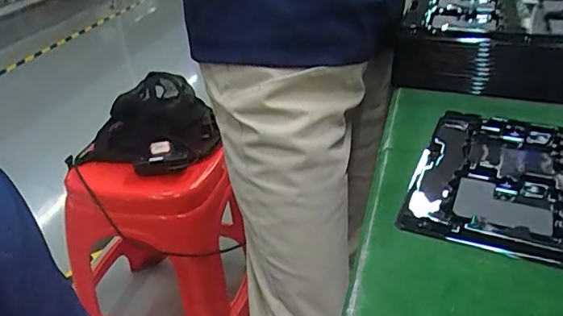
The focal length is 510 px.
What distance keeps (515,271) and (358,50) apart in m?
0.327

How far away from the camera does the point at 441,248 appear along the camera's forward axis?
403mm

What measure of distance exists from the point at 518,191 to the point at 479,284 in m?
0.125

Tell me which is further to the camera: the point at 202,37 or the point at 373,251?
the point at 202,37

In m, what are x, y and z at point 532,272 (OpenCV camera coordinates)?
(0.186, 0.085, 0.379)

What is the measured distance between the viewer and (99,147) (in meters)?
1.043

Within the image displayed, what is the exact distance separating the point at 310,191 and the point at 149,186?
45.6 centimetres

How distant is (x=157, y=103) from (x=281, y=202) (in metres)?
0.498

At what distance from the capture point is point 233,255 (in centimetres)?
146.0

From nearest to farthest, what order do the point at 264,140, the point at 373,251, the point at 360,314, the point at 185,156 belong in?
the point at 360,314, the point at 373,251, the point at 264,140, the point at 185,156

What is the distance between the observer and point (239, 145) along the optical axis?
0.632 m

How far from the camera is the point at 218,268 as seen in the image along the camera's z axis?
105.4 centimetres

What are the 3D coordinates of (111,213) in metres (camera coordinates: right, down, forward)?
(-0.319, 0.104, 0.961)

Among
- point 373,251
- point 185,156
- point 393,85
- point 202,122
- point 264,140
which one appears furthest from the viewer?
point 202,122

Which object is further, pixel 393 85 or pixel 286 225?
pixel 393 85

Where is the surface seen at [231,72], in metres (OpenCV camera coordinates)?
(-0.058, -0.101, 0.600)

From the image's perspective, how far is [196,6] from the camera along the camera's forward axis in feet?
2.085

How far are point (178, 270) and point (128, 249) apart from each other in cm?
44.3

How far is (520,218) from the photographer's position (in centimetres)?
42.2

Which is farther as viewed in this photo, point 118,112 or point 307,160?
point 118,112

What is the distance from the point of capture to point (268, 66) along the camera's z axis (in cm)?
60.8

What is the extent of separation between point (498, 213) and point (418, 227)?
0.232ft

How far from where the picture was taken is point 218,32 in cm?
64.0
